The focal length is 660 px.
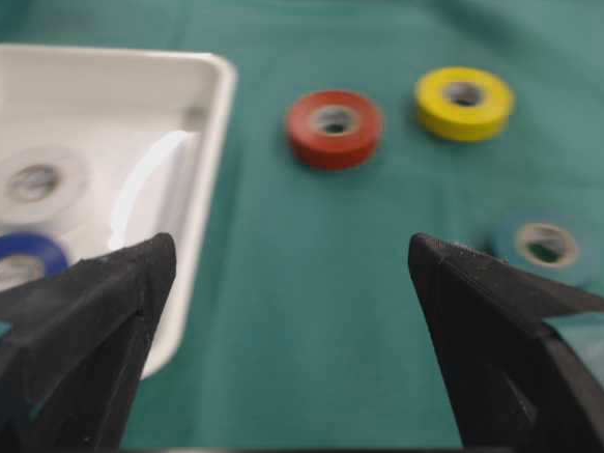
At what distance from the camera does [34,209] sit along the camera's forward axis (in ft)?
1.482

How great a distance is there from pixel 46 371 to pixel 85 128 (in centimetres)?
47.2

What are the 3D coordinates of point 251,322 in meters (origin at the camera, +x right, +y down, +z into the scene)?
(-0.033, 0.062, 0.422)

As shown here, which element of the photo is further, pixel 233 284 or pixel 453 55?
pixel 453 55

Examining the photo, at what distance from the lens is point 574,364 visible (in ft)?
0.297

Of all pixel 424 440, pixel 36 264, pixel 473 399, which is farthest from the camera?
pixel 36 264

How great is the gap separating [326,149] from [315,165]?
0.019 meters

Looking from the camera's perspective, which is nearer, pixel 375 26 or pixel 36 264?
pixel 36 264

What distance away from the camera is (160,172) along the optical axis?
0.506 m

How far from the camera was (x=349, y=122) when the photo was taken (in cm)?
52.3

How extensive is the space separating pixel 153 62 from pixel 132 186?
0.356 feet

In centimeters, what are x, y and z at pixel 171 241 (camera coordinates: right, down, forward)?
(-3.3, 0.4, 16.3)

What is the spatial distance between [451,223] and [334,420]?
0.175 m

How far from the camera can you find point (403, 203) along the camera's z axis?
0.492 metres

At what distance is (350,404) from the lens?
38.8cm

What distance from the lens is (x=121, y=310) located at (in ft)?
0.421

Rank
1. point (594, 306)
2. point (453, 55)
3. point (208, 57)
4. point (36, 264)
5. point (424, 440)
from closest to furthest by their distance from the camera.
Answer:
point (594, 306)
point (424, 440)
point (36, 264)
point (208, 57)
point (453, 55)

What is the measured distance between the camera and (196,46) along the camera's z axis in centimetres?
60.9

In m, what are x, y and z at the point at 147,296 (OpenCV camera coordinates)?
(-0.034, 0.016, 0.145)

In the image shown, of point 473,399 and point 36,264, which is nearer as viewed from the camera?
point 473,399

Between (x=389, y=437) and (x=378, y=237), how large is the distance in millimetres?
147

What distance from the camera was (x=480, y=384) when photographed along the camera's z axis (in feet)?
0.430

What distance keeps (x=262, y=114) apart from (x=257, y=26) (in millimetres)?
127
